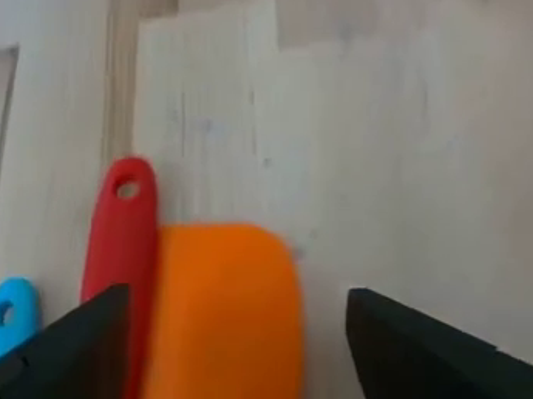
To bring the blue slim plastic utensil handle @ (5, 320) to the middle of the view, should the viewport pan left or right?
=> Left.
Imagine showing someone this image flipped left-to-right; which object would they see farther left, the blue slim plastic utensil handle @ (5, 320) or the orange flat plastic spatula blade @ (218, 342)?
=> The orange flat plastic spatula blade.
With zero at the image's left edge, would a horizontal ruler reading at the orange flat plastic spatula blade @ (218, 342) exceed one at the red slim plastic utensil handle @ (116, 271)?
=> Yes.
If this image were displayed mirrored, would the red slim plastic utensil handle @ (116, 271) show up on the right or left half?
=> Right.
